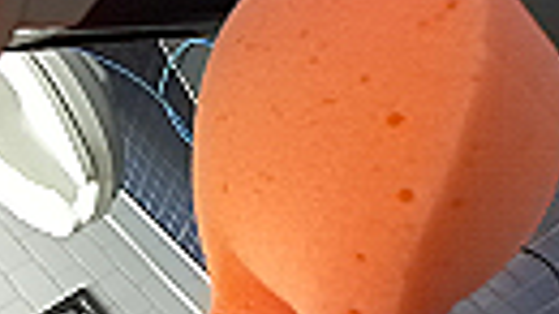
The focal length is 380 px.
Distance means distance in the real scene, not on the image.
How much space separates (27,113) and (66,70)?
30.6 cm

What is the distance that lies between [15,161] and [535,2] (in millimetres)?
973

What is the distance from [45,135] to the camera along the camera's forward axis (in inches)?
32.79

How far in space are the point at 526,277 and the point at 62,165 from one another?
0.994 meters

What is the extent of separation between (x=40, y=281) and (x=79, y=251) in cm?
13.3

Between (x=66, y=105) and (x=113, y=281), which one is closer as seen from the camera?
(x=66, y=105)

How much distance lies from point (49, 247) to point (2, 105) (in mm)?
521

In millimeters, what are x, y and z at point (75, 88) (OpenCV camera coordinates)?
(-338, -114, 619)

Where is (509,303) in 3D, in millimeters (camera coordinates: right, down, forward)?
(461, 293, 744)

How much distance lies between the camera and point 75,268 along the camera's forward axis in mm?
1133

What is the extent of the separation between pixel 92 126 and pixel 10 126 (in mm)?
382

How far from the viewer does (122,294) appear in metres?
1.122

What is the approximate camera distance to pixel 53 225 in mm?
798

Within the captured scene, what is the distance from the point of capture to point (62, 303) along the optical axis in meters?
1.043

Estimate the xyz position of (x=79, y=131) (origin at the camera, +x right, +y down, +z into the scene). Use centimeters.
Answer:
(-33.2, -4.3, 61.8)

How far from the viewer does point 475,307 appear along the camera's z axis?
2.564ft

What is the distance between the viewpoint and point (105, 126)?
64.2 cm

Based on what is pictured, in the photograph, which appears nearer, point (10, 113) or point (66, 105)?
point (66, 105)

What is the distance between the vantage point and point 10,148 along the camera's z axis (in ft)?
2.770

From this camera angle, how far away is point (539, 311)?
0.721 metres

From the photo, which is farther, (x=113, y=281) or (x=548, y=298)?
(x=113, y=281)
